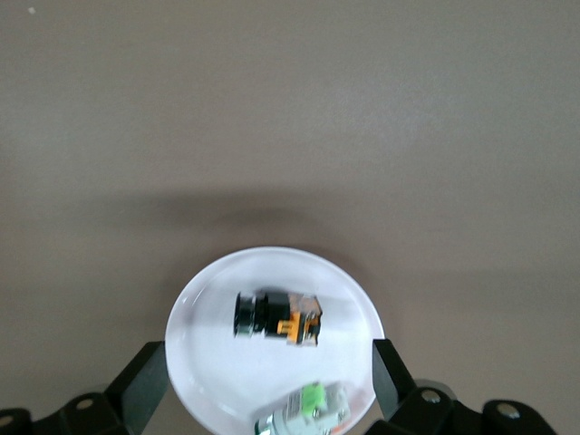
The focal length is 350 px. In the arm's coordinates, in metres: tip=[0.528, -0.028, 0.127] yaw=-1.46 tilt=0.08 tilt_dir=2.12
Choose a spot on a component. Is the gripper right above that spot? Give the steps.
Component: at (285, 314)
Spot straight below the gripper: (288, 268)
Offset right in the image ≈ -0.001 m
Offset up in the image ≈ -0.028 m
Image right, in the arm's axes = (cos(yaw), sin(yaw)) = (cos(-1.46), sin(-1.46)) = (0.111, -0.994)
Image up, in the arm's axes = (-sin(yaw), cos(yaw)) = (0.994, 0.111)
Move = offset right * image right + offset up * image up = -0.001 * (0.111, -0.994) + (-0.028) * (0.994, 0.111) = (-0.028, -0.002) m
Goal = tip + move = (0.528, -0.028) + (-0.028, -0.002) = (0.500, -0.030) m
Length of the move = sqrt((-0.028)^2 + (-0.002)^2) = 0.028 m
Lined up (within 0.02 m)? 0.028 >= 0.02, so no
